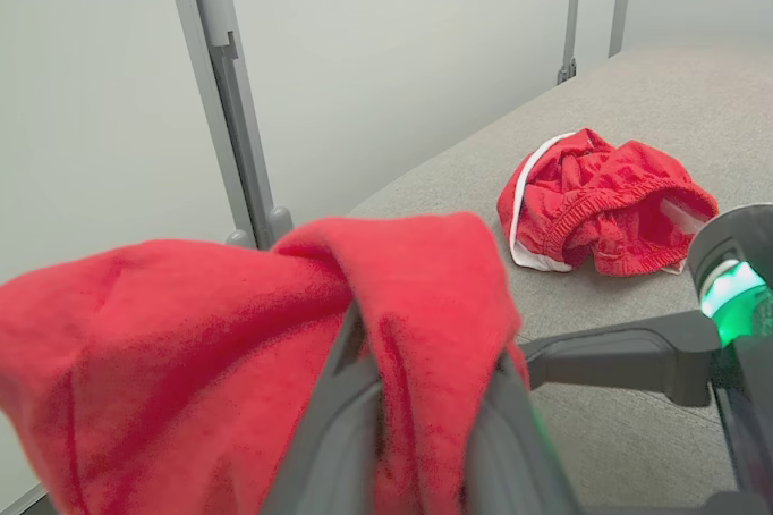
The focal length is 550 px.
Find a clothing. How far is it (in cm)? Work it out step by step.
Pixel: (600, 201)
Edge pixels: (500, 195), (717, 209)
Apparent size = √((717 − 500)² + (209 − 195)²) = 217 px
Actual size ≈ 17.6 cm
Distance = focal length × actual size / apparent size = 550 × 17.6 / 217 = 44.6 cm
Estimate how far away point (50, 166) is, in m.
0.562
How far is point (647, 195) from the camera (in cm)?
43.3
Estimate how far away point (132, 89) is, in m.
0.610
